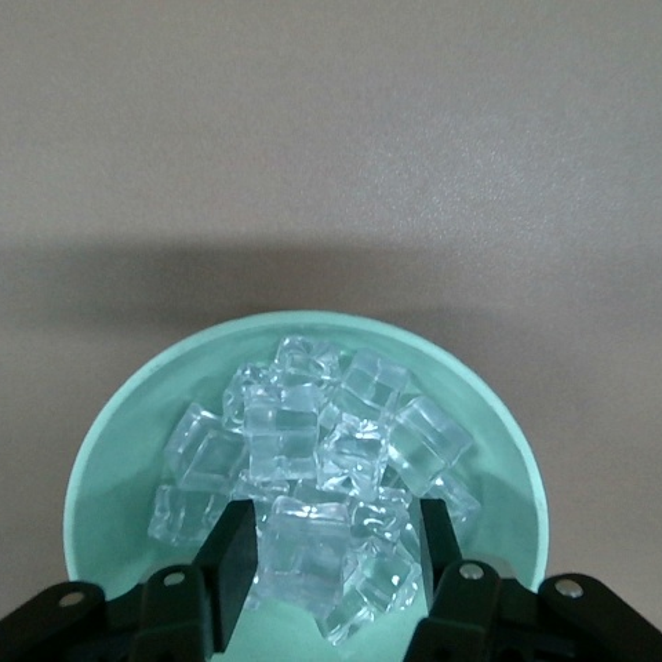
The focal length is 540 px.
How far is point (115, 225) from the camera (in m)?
0.181
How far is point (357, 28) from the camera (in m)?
0.171
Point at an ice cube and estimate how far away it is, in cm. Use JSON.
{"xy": [350, 455], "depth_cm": 16.8}
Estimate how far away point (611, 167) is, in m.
0.180
